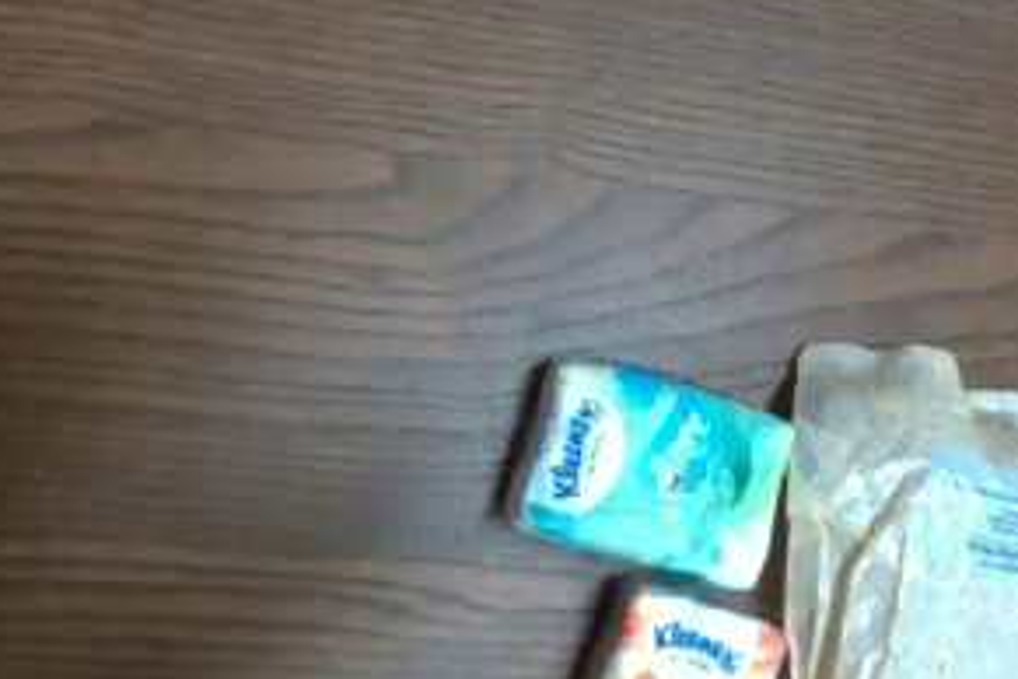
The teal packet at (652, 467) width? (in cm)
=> Somewhere near 5.3 cm.
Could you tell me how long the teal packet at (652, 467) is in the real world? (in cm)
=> I make the teal packet at (652, 467) about 7.5 cm.
